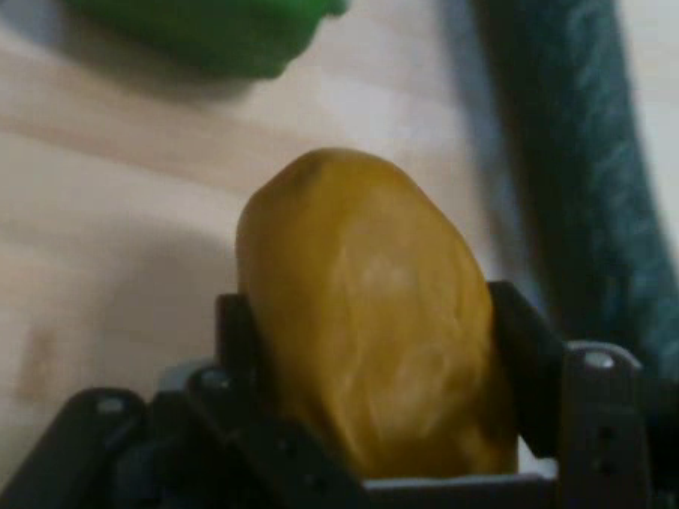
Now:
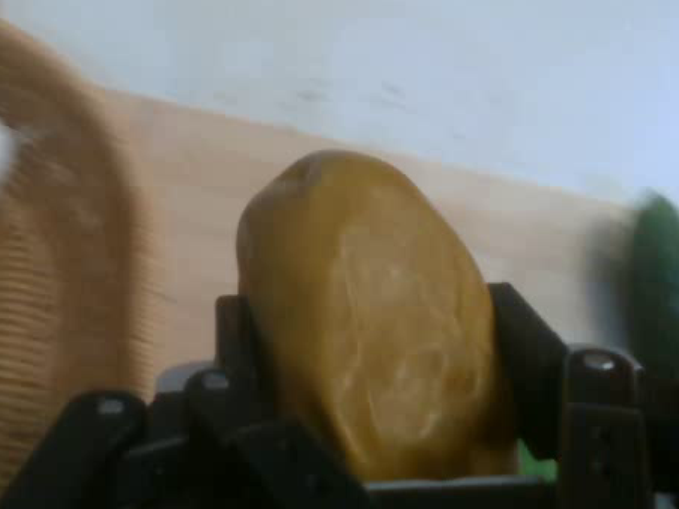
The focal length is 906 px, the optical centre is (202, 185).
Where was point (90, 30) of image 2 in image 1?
out of view
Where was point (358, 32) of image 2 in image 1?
out of view
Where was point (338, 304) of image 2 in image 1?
moved
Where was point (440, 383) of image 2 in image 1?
moved
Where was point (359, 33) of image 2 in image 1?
out of view
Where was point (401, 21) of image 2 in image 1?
out of view
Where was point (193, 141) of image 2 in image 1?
out of view
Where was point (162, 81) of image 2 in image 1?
out of view
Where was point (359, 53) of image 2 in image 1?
out of view
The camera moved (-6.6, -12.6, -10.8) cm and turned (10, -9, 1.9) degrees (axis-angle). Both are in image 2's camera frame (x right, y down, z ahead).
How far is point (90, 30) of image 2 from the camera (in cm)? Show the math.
Match in image 1: out of view, so can't triangulate
Depth by eye: about 49.3 cm
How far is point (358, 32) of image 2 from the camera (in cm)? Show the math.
Match in image 1: out of view, so can't triangulate
Depth by eye: about 51.1 cm
